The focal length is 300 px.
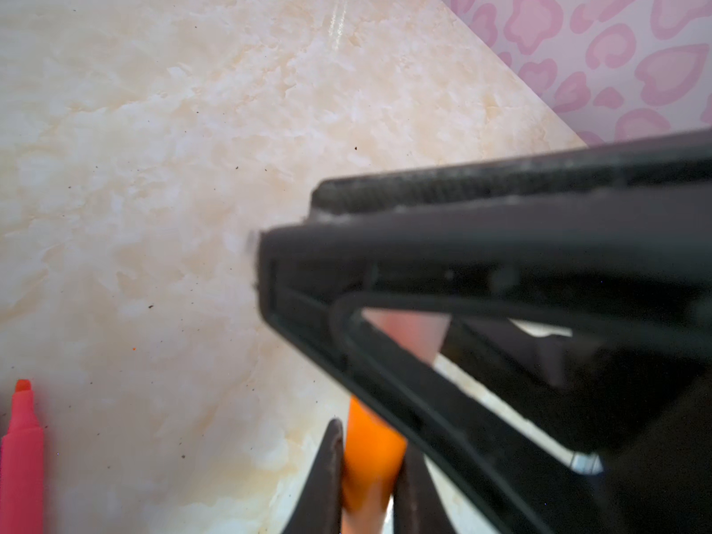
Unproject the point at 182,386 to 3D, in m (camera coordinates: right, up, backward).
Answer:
(-0.111, -0.072, -0.197)

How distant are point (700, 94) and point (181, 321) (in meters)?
0.678

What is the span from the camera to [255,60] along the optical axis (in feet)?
1.073

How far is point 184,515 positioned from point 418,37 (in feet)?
1.824

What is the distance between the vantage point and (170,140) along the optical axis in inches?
10.31

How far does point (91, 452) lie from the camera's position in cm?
17.4

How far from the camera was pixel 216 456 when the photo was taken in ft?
0.616

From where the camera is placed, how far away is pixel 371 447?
0.214 feet

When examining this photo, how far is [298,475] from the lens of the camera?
19.5 cm

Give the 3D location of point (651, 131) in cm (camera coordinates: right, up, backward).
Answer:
(46.1, 19.7, -45.0)

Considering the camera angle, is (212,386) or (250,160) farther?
(250,160)

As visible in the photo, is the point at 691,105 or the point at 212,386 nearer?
the point at 212,386

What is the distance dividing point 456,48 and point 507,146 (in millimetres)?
182

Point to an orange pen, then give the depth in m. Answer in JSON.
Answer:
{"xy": [371, 472], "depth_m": 0.066}

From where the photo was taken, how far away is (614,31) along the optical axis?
1.390 ft

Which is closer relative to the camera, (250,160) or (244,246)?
(244,246)

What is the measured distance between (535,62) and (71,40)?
0.625 meters

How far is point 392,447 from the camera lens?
0.065 m
